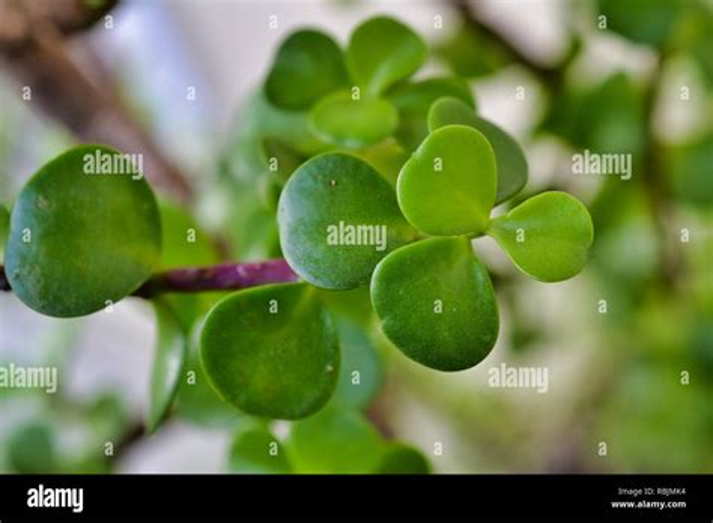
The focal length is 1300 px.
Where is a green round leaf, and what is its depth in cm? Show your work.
Location: (81, 233)
Endpoints: (39, 311), (125, 157)
Span in pixels = √((125 - 39)² + (311 - 157)²) = 176 px
Actual span ≈ 1.8 cm
Depth = focal length · actual span / span in pixels = 1300 · 1.8 / 176 = 13.3 cm
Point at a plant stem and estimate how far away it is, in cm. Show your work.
Location: (217, 278)
Endpoints: (134, 293), (292, 271)
Span in pixels = √((292 - 134)² + (293 - 271)²) = 160 px
Actual span ≈ 1.6 cm
Depth = focal length · actual span / span in pixels = 1300 · 1.6 / 160 = 13.0 cm
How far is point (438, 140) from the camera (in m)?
0.12
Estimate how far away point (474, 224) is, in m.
0.12
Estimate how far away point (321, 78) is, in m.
0.15
